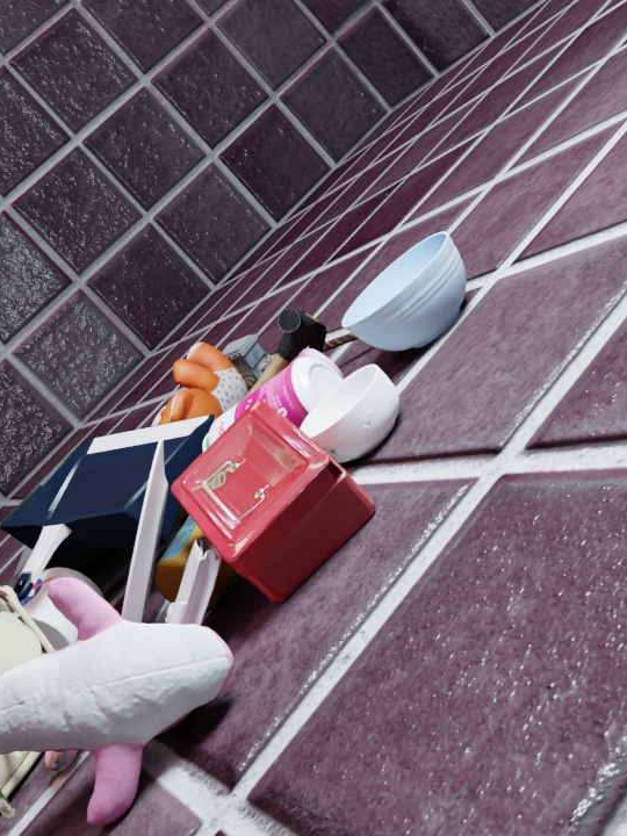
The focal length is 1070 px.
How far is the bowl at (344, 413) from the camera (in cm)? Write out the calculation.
Endpoints: (391, 380), (323, 448)
Real size ≈ 9.4 cm
Size in pixels = √((391 - 323)² + (448 - 380)²) = 96 px
Distance = focal length · real size / size in pixels = 1070 · 9.4 / 96 = 104.8 cm
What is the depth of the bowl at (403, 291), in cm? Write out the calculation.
Endpoints: (356, 337), (457, 248)
Real size ≈ 14.8 cm
Size in pixels = √((457 - 356)² + (337 - 248)²) = 135 px
Distance = focal length · real size / size in pixels = 1070 · 14.8 / 135 = 117.3 cm
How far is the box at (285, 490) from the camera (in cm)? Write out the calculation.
Endpoints: (213, 442), (327, 560)
Real size ≈ 14.2 cm
Size in pixels = √((327 - 213)² + (560 - 442)²) = 164 px
Distance = focal length · real size / size in pixels = 1070 · 14.2 / 164 = 92.6 cm
